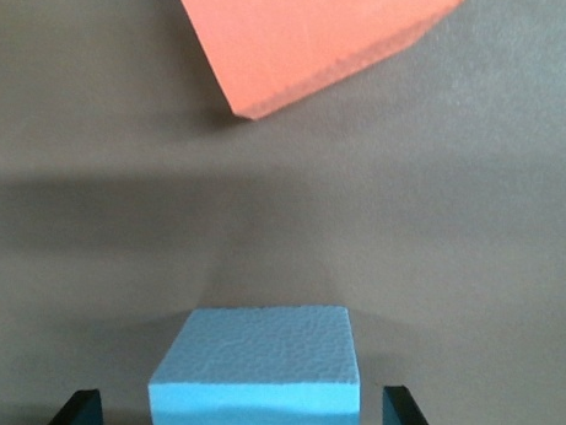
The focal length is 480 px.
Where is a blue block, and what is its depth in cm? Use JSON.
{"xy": [253, 389], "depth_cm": 12.5}
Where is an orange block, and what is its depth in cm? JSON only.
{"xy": [294, 6], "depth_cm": 10.9}
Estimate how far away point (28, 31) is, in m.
0.173
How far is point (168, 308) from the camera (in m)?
0.186
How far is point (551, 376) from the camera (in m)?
0.183
